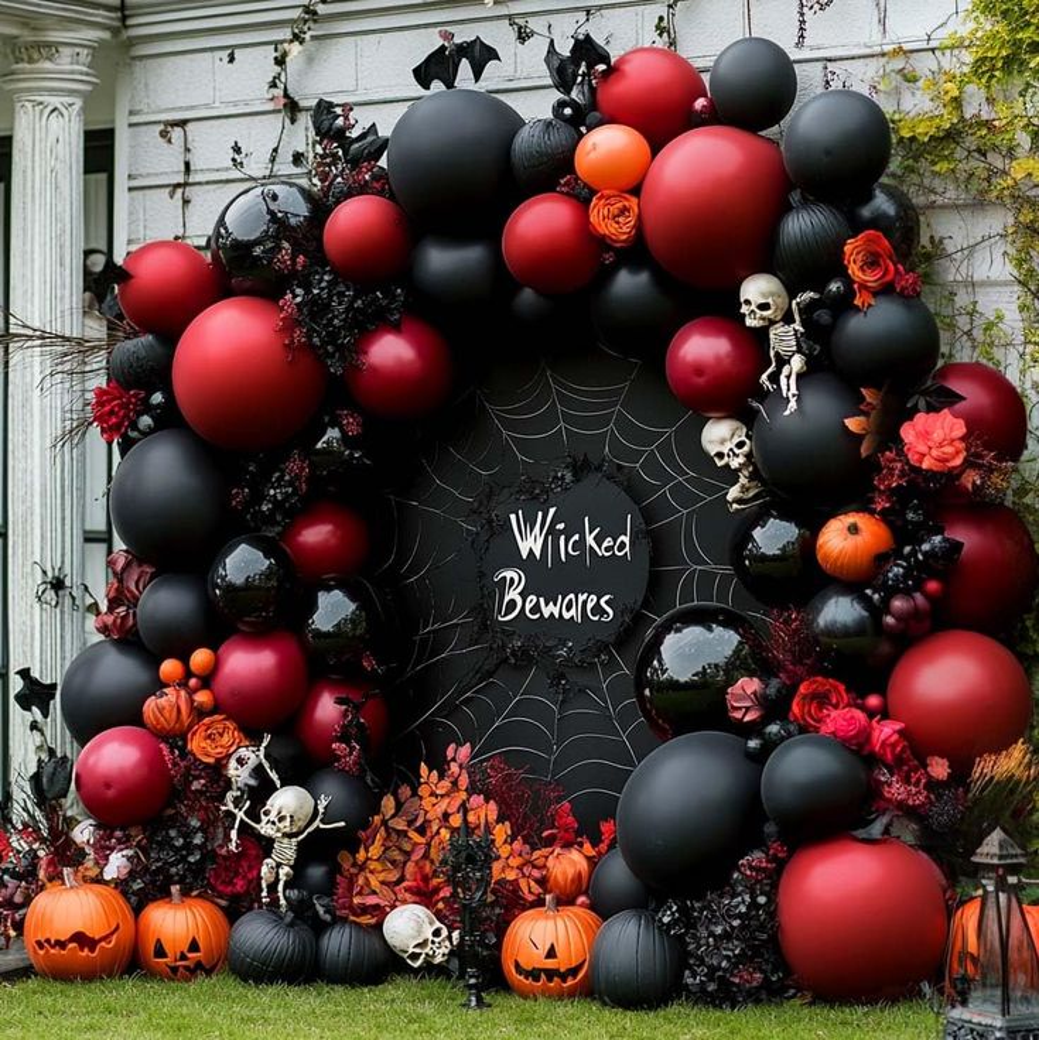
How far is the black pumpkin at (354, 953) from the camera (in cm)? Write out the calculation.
Endpoints: (317, 953), (390, 953)
Physical size ≈ 24.6 cm
Size in the image = 390 − 317 = 73 px
Focal length ≈ 1970 px
Depth = focal length × physical size ÷ size in the image = 1970 × 24.6 ÷ 73 = 663.9 cm
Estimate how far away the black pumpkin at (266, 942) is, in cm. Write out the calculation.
Endpoints: (228, 947), (316, 946)
Physical size ≈ 29.6 cm
Size in the image = √((316 − 228)² + (947 − 946)²) = 88 px
Depth = focal length × physical size ÷ size in the image = 1970 × 29.6 ÷ 88 = 662.6 cm
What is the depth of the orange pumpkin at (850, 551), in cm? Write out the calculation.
Endpoints: (815, 546), (895, 546)
Physical size ≈ 24.5 cm
Size in the image = 895 − 815 = 80 px
Depth = focal length × physical size ÷ size in the image = 1970 × 24.5 ÷ 80 = 603.3 cm
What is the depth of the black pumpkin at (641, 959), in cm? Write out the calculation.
Endpoints: (635, 909), (635, 1009)
Physical size ≈ 30.8 cm
Size in the image = 1009 − 909 = 100 px
Depth = focal length × physical size ÷ size in the image = 1970 × 30.8 ÷ 100 = 606.8 cm
